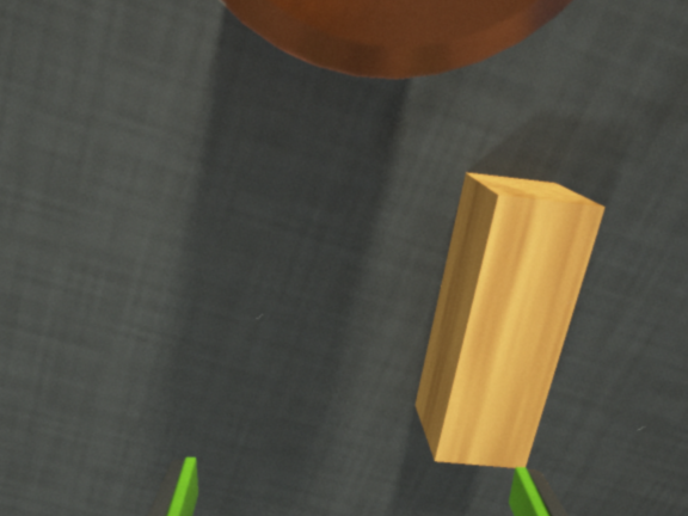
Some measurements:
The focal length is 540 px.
1. Is the fingertip distance to the block shorter than 160 millimeters?
Yes
2. Tell me whether point (435, 121) is left or right of the end effector. Reply in plain English.
In this image, point (435, 121) sits on the gripper's right.
3. How much do the fingers need to go left or right to get in line with point (682, 303)? Reply in plain English.
I need to move sideways to line up with point (682, 303), and the move is 140 millimeters to the right.
4. how far is point (184, 79) away from the gripper tips
Reply in plain English.
Distance from the fingertips to point (184, 79): 138 millimeters.
5. Please estimate how far point (435, 121) lies ahead of the gripper tips along its pointing axis. Reply in plain English.
Along where the gripper points, the separation between its tips and point (435, 121) is 101 millimeters.
6. What is the forward (approach-axis) distance from the jaw tips to point (682, 303)? Reply in plain English.
The fingertips would come level with point (682, 303) after a forward move of 104 millimeters.
